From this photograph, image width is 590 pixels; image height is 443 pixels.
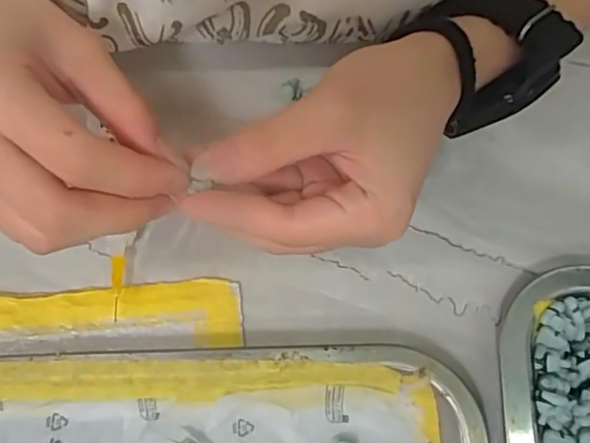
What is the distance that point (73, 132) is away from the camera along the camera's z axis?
189mm

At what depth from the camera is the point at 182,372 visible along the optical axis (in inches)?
9.85

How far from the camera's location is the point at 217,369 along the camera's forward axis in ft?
0.821

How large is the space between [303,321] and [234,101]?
0.128 meters

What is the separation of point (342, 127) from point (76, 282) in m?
0.153

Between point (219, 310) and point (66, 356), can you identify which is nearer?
point (66, 356)

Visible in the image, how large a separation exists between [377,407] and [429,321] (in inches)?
1.94

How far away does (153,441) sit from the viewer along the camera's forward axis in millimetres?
255

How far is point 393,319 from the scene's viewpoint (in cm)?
28.5

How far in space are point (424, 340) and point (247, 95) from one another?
0.523 ft

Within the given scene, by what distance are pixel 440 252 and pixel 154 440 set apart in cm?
16.4

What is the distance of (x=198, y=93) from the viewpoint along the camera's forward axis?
327 millimetres

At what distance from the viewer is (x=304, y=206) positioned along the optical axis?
8.59 inches

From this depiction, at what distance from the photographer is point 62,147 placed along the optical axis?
0.617ft

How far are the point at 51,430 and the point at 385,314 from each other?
16.5cm

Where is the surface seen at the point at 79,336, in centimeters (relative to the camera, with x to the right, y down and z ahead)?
(-10.4, 5.6, 27.2)

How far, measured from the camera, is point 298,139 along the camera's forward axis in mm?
221

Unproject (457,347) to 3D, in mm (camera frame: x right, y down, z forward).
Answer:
(77, 61, 281)

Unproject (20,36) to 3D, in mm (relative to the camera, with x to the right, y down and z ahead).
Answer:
(-92, -60, 199)
